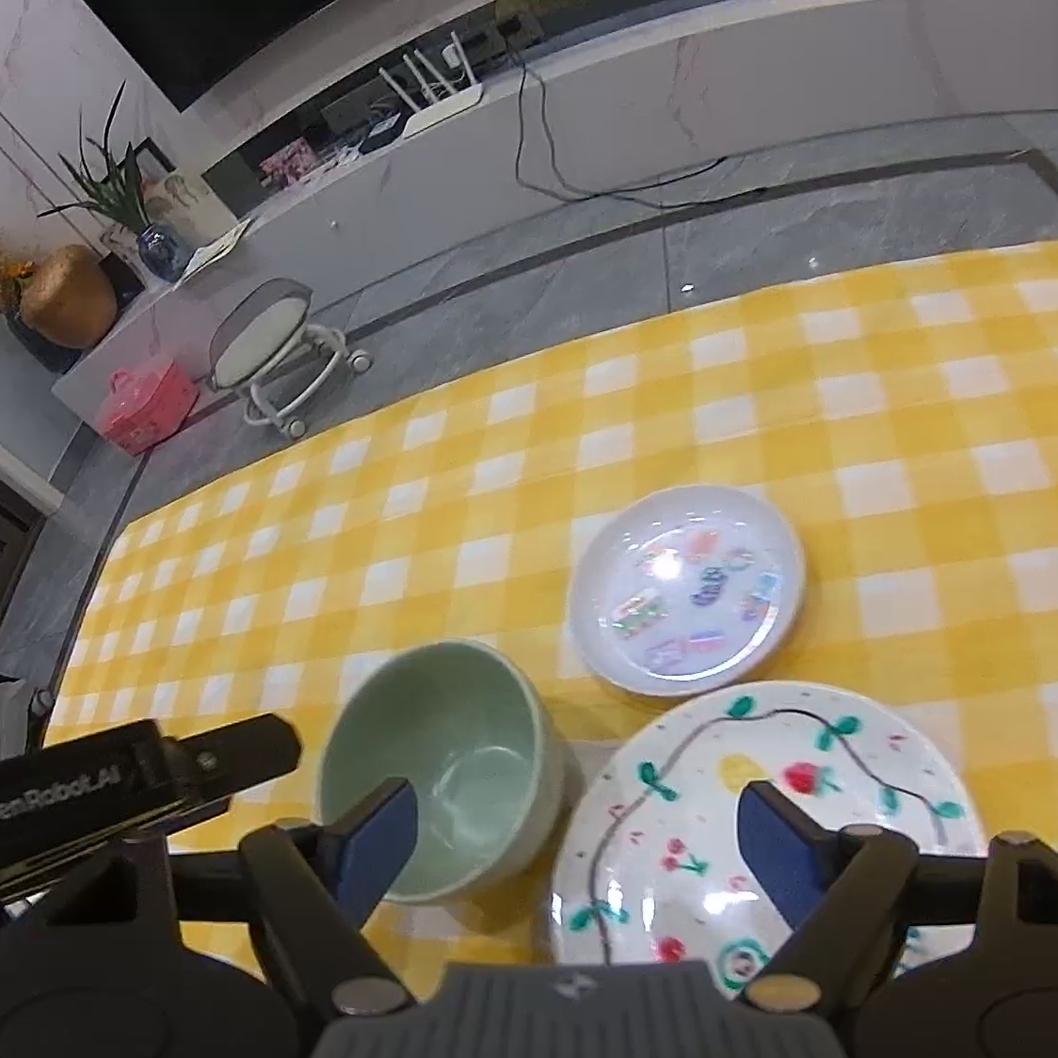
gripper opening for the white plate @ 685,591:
9.4 cm.
